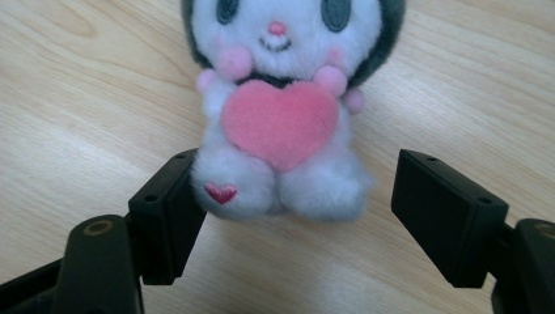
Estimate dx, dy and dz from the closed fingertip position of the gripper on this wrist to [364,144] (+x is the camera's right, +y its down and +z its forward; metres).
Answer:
(0.030, -0.012, 0.014)

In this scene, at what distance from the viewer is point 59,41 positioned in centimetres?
12.0

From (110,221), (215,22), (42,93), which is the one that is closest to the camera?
(110,221)

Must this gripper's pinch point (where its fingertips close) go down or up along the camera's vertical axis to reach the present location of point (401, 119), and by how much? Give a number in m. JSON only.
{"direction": "up", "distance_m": 0.023}

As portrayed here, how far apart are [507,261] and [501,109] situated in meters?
0.094

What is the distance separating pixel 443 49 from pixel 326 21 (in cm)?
7.5

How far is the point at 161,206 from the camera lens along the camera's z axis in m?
0.065

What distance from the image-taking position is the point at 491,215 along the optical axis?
0.065m

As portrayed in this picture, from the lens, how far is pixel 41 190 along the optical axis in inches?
4.78

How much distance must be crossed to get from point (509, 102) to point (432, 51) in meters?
0.043

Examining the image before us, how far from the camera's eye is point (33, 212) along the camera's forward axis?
122 mm

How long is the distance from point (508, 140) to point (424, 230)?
84 mm

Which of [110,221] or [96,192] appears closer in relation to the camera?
[110,221]

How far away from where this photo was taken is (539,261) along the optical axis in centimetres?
5.4

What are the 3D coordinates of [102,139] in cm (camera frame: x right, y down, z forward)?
(-7.5, -0.8, 12.2)

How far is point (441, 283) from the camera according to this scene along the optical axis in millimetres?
130

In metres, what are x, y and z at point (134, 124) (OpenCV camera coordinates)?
(-0.062, -0.014, 0.122)

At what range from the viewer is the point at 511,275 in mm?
63

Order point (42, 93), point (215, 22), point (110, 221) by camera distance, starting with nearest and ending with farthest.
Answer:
point (110, 221), point (215, 22), point (42, 93)

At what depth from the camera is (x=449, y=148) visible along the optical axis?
0.421ft

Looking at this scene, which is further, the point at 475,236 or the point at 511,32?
the point at 511,32

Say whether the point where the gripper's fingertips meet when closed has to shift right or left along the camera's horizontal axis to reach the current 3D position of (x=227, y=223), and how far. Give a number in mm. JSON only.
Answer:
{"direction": "left", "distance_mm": 31}

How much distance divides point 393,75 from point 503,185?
0.236 ft

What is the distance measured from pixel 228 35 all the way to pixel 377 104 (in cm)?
7.3

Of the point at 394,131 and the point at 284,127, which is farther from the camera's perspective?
the point at 394,131

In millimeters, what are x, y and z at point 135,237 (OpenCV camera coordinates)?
(-33, 19, 67)

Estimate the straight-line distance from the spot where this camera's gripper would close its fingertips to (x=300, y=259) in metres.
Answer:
0.042
